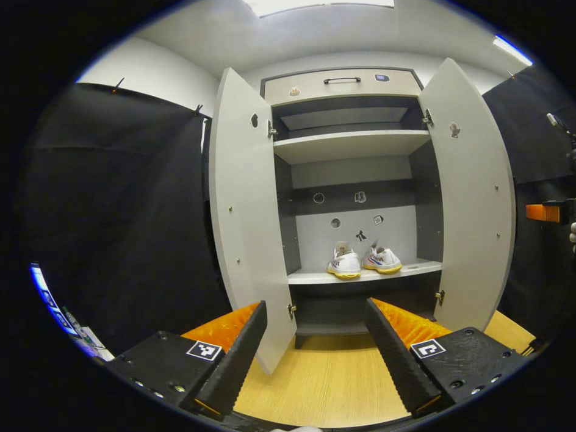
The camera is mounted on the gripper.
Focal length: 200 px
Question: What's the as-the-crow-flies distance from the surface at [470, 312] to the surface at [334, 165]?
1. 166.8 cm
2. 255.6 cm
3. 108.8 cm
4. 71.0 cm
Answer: 4

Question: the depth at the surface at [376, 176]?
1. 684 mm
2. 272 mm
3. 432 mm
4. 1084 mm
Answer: 1

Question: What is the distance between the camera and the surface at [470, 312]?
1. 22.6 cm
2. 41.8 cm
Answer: 1

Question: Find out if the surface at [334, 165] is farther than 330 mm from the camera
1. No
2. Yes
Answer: 2

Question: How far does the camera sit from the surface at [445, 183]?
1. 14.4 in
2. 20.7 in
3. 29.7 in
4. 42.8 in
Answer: 1

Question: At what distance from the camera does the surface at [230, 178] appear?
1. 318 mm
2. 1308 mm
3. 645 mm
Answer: 1

